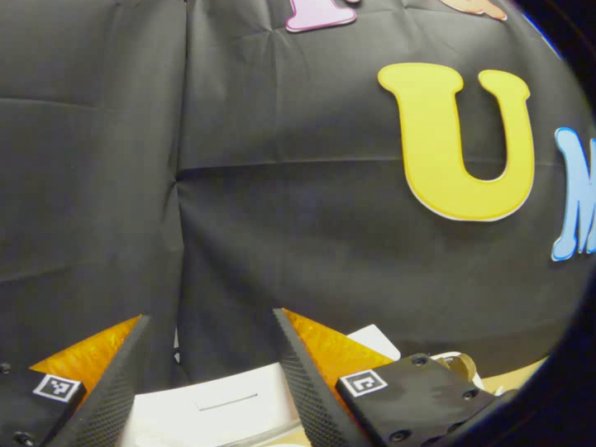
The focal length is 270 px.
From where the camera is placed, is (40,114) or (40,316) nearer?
(40,114)

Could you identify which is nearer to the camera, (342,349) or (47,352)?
(342,349)

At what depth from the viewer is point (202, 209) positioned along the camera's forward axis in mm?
617

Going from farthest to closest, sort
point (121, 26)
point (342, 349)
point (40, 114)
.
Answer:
point (121, 26) > point (40, 114) > point (342, 349)

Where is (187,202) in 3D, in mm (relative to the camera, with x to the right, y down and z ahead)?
(-283, -59, 631)

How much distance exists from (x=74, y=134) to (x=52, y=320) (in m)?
0.46

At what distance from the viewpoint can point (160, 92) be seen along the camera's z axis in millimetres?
559

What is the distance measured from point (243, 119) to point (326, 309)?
0.52 metres

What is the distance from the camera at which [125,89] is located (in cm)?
45.6

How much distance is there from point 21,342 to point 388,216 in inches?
30.85

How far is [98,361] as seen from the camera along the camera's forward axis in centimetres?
7.5

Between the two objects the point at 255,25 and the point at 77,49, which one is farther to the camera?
the point at 255,25

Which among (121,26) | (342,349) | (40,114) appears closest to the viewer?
(342,349)

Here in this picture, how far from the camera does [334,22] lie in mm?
455

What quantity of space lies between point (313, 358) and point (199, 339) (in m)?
0.71

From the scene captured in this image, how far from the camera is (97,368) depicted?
0.230 feet

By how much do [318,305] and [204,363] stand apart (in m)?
0.45

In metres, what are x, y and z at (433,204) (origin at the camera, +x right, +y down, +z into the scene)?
(0.255, -0.032, 0.441)

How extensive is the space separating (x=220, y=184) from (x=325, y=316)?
0.42 m

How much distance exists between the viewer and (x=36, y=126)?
0.28m

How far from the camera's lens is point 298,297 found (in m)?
0.55

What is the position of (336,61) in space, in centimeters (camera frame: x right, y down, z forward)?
(11.6, -38.0, 46.8)

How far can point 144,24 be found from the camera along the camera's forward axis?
0.46m
